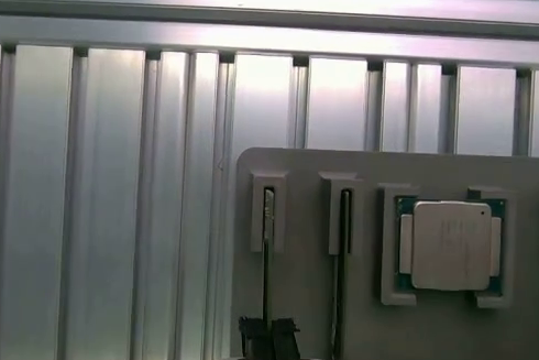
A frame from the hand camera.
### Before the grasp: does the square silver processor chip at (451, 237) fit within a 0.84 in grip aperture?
Nope

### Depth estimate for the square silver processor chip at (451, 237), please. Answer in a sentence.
The square silver processor chip at (451, 237) sits about 8.2 in away.

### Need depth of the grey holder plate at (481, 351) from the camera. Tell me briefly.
Around 8.7 in.

